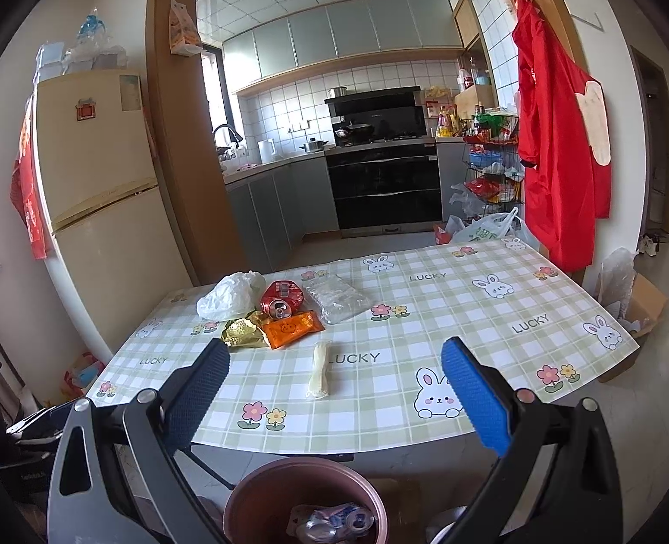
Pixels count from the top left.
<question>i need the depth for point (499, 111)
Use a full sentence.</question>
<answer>Point (499, 111) lies at roughly 1.088 m from the camera.</answer>
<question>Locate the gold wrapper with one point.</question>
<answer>(245, 334)</answer>
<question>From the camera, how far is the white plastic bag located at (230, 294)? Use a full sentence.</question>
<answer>In camera coordinates, the white plastic bag located at (230, 294) has a depth of 0.550 m.</answer>
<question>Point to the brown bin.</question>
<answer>(266, 474)</answer>
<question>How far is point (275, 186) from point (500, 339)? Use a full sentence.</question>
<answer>distance from point (275, 186) to point (500, 339) is roughly 1.806 m</answer>
